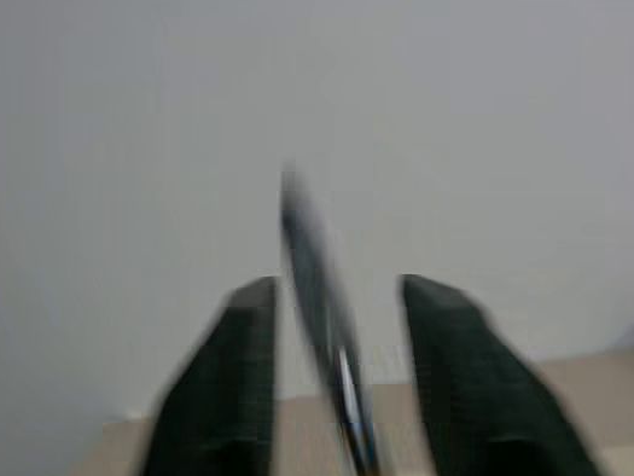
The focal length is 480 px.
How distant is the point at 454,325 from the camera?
7.7cm

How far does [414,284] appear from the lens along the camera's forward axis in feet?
0.30

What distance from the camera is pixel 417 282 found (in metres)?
0.09

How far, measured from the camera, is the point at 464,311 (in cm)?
8.1

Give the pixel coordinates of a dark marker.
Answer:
(326,323)

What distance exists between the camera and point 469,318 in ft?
0.26

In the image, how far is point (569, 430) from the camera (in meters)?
0.07

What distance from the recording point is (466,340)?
0.07 m
